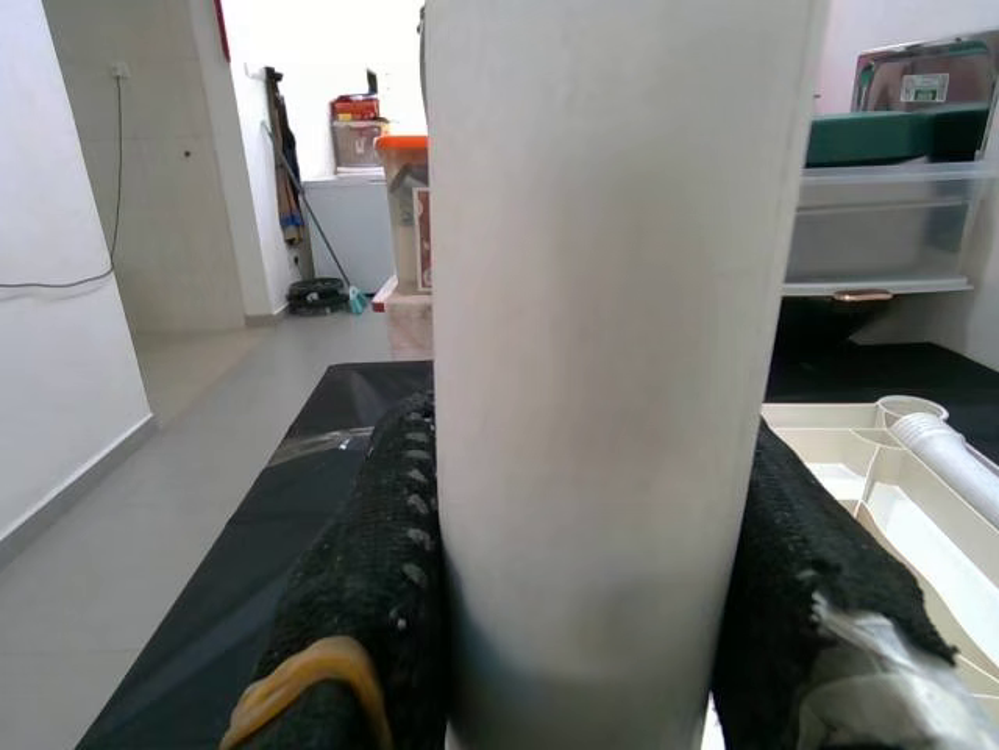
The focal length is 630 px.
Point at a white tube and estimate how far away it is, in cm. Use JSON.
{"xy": [618, 141], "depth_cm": 5.2}
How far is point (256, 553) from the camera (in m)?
0.47
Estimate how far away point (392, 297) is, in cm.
118.7
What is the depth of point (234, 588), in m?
0.43
